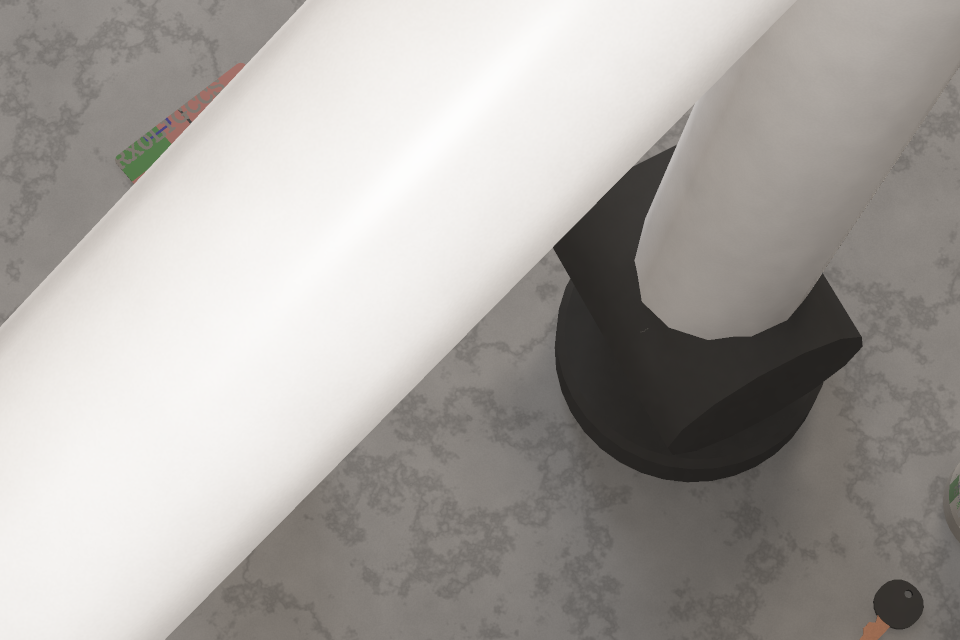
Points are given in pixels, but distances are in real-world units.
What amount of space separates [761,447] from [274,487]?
0.583m

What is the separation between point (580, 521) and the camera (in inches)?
41.25

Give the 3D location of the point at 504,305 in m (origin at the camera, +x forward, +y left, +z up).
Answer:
(1.082, -0.012, 0.007)

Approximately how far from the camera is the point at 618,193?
0.951 m

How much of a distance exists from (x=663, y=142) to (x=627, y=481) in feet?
0.599

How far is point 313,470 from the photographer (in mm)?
477

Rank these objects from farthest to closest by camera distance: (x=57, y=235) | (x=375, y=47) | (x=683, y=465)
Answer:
(x=57, y=235)
(x=683, y=465)
(x=375, y=47)

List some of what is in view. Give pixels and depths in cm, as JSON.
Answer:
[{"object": "key", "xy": [894, 609], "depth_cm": 103.1}]

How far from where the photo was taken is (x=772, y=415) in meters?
1.028

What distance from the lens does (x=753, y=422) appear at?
3.314 feet

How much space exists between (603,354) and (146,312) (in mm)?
598

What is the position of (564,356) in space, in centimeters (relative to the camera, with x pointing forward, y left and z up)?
(103.9, -4.1, -1.8)

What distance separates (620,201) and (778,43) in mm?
243

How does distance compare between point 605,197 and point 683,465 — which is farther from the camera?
point 683,465

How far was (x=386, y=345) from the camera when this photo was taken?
0.459 meters

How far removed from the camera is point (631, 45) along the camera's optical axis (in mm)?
440

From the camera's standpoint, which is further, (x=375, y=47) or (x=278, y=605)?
(x=278, y=605)

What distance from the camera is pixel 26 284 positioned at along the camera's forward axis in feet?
3.566
